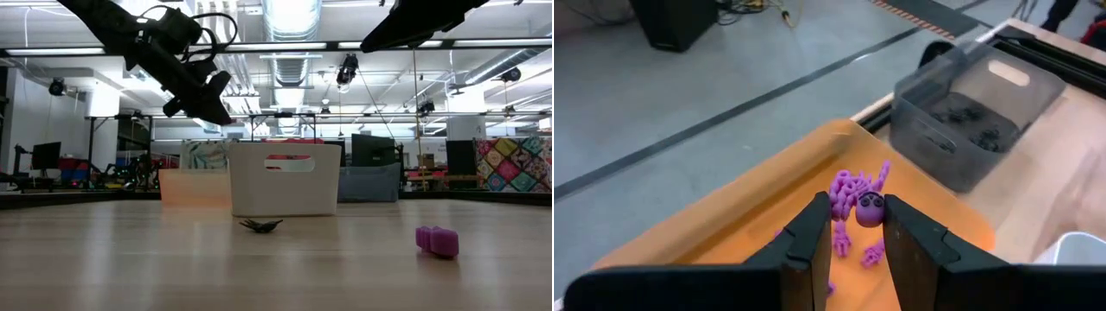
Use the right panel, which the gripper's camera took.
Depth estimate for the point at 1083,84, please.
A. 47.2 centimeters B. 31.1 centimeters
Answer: A
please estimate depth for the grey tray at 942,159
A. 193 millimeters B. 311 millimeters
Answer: B
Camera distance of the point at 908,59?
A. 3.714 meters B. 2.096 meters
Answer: B
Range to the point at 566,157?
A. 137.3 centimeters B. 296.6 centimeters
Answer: A
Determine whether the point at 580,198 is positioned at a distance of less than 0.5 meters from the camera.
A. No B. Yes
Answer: A
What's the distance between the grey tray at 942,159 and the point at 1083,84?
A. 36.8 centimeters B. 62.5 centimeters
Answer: A
